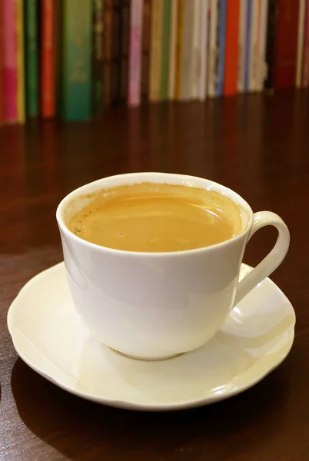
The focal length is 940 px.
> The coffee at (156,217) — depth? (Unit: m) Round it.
0.48 m
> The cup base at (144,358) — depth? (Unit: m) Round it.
0.45 m
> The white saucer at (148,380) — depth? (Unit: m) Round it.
0.43 m
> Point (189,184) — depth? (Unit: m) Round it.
0.50 m
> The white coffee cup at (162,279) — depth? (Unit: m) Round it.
0.42 m
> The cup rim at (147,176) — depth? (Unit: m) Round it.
0.51 m
